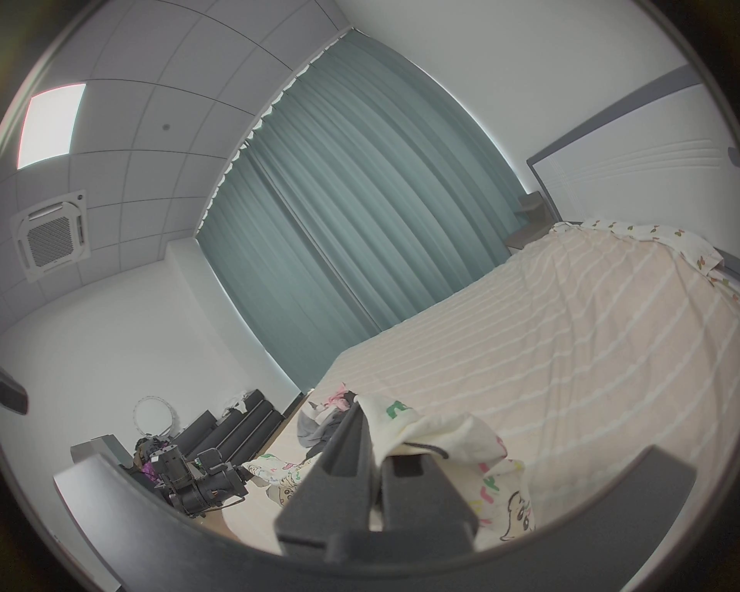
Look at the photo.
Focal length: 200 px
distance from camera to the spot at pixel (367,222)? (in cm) 160.7 cm
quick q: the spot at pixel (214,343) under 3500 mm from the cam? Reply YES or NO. YES
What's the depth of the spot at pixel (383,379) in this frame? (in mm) 899 mm
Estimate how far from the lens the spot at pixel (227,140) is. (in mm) 1497 mm
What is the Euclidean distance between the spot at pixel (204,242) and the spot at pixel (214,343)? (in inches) 57.0 in
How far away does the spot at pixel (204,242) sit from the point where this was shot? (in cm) 232.2 cm
